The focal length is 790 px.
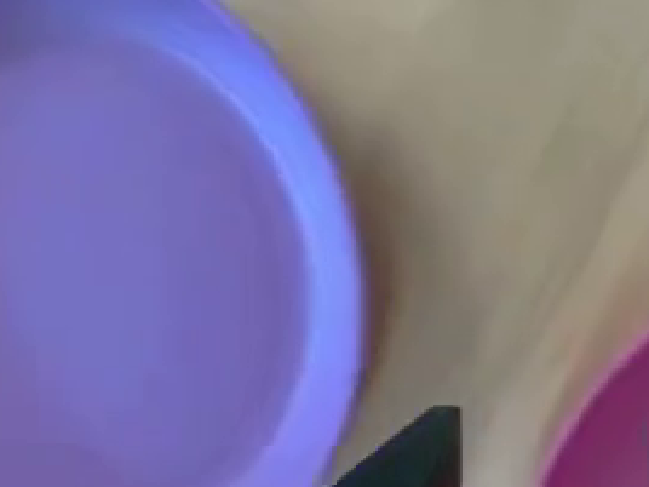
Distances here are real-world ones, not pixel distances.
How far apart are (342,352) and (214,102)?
0.265 feet

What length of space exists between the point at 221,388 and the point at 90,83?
97mm

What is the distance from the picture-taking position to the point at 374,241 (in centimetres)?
22.9

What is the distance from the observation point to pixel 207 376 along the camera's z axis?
0.810 ft

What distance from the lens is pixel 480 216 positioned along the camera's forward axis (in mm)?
219

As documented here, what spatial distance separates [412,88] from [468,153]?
24mm

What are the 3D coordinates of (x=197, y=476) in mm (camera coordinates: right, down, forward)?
(-38, 72, 249)

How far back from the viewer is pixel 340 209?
0.212 meters

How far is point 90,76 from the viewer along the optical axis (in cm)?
25.2

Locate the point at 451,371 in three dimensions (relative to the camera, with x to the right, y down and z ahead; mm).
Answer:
(36, 37, 223)

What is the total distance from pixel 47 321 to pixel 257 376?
70 millimetres

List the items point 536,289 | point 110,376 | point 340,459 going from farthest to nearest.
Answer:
point 110,376, point 340,459, point 536,289

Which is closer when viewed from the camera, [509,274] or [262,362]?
[509,274]

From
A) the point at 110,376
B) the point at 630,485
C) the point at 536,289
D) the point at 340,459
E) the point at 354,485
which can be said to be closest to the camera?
the point at 354,485

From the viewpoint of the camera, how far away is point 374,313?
23.0cm

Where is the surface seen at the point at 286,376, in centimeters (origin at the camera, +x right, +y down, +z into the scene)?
(-1.0, 3.9, 23.3)

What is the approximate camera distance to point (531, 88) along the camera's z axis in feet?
0.698

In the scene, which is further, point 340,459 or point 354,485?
point 340,459

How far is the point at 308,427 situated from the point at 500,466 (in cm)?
5.6

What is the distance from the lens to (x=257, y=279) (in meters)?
0.238

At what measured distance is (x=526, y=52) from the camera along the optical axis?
213 millimetres

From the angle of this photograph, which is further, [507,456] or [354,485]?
[507,456]
